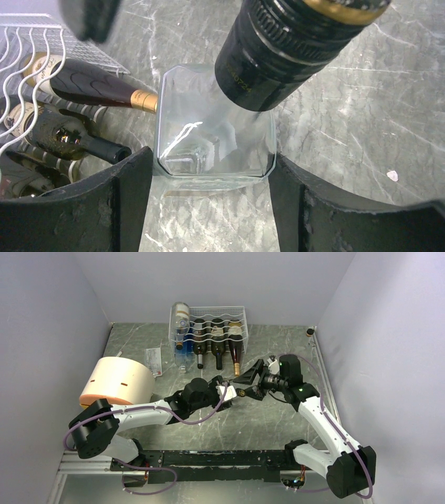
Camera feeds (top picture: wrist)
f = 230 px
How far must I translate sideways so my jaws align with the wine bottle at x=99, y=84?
left 18.6 centimetres
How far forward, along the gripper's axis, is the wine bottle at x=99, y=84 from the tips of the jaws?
19.1 centimetres
